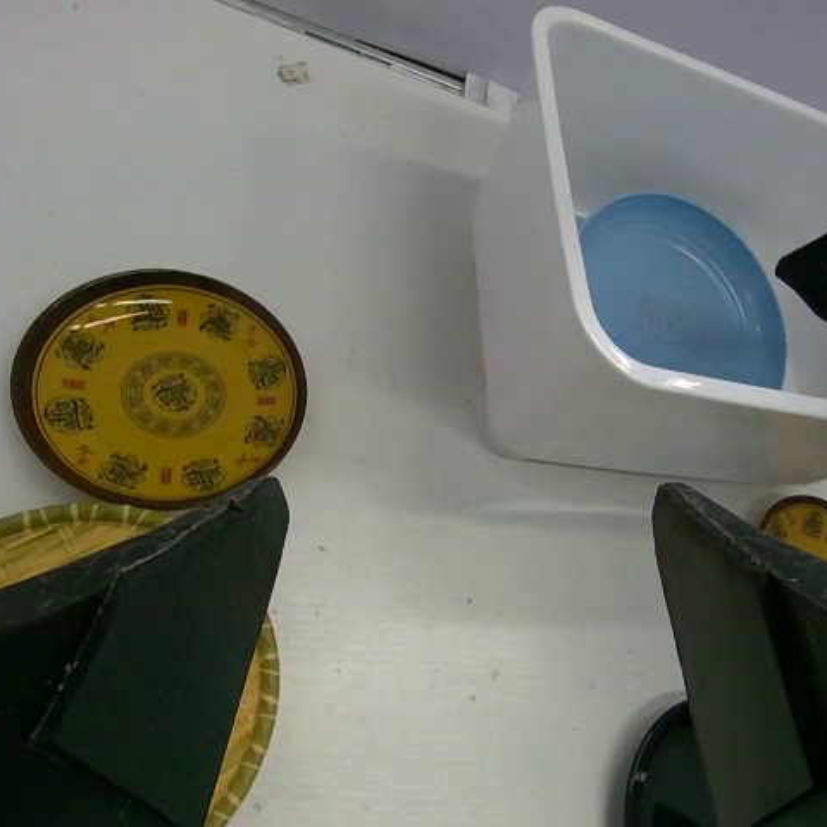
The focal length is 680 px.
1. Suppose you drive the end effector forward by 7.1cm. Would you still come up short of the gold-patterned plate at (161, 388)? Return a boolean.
True
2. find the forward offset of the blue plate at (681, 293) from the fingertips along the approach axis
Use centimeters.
About 34.3cm, forward only.
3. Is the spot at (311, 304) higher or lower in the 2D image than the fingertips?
In the 2D image, the spot at (311, 304) appears higher than the fingertips.
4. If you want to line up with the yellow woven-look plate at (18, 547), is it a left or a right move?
Going by the photo, left.
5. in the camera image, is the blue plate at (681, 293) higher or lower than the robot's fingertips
In the camera image, the blue plate at (681, 293) appears higher than the robot's fingertips.
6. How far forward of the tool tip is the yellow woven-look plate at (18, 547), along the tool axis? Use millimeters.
Roughly 71mm ahead of the tips.
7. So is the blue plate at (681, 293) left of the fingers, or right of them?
Right!
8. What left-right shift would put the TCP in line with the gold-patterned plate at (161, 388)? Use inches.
Probably 7.3in left.
